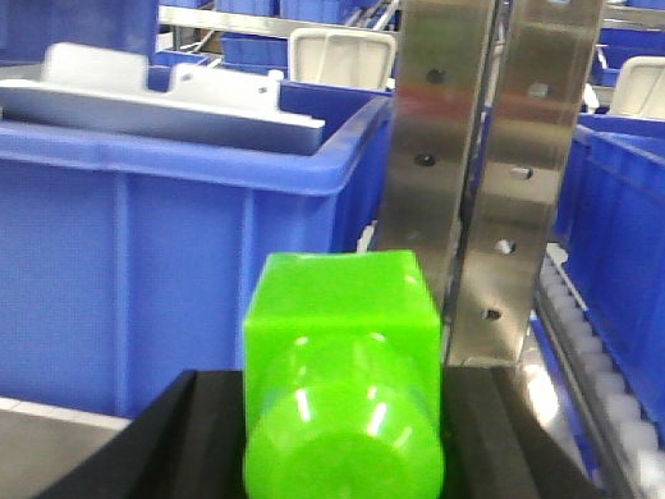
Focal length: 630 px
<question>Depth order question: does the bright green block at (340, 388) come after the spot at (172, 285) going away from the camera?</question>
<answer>no</answer>
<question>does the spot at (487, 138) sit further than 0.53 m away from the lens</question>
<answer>no</answer>
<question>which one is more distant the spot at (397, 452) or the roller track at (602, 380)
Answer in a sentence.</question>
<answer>That's the roller track at (602, 380).</answer>
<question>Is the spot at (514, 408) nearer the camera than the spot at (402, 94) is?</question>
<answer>yes</answer>
